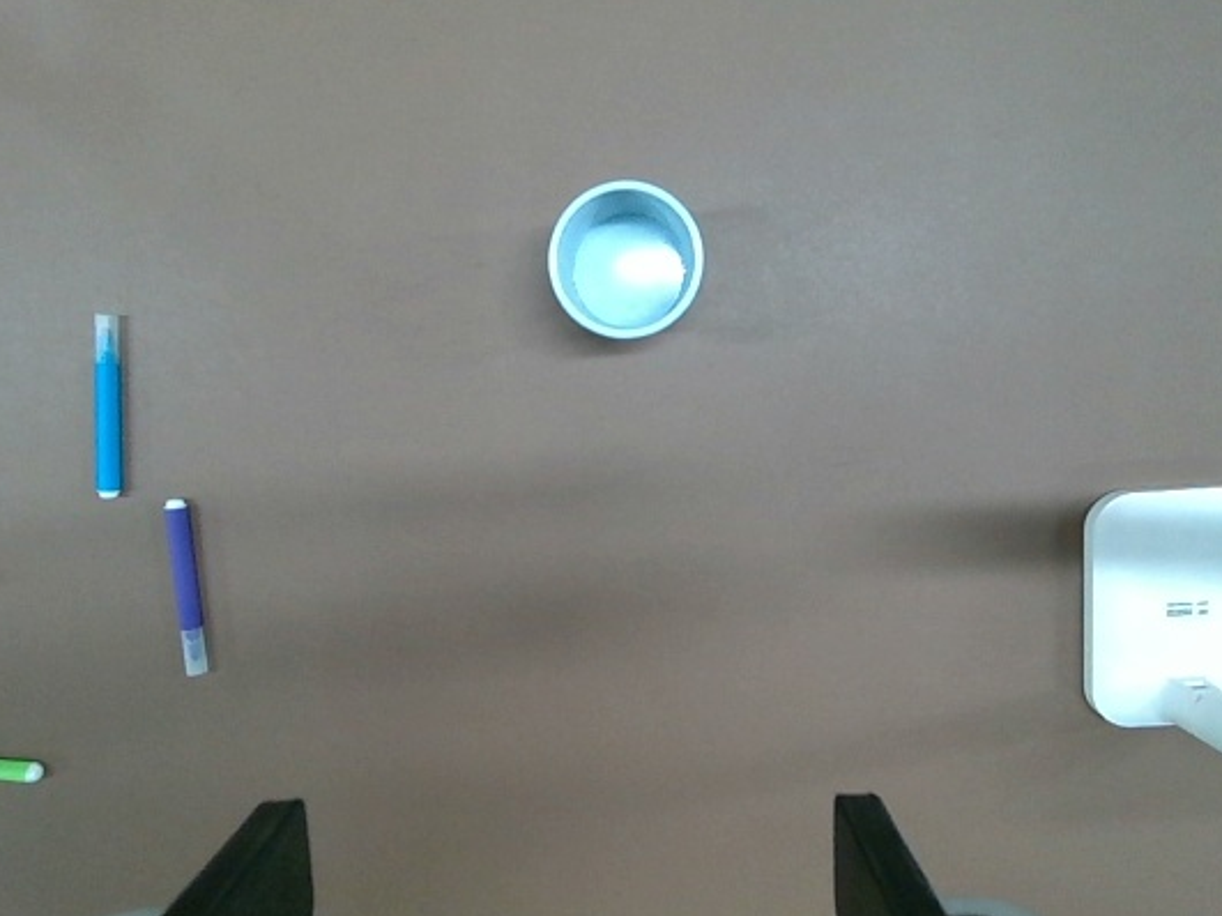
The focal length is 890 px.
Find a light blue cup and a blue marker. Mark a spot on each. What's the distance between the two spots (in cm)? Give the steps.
Light blue cup: pixel (622, 242), depth ≈ 60.6 cm
Blue marker: pixel (178, 516), depth ≈ 64.2 cm
Offset across the image ≈ 37.3 cm
Depth offset = 64.2 - 60.6 = 3.6 cm
Distance = sqrt(offset across the image^2 + depth offset^2) = sqrt(37.3^2 + 3.6^2) = 37.5 cm
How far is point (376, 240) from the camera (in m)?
0.62
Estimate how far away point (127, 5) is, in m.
0.60
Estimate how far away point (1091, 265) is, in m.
0.60
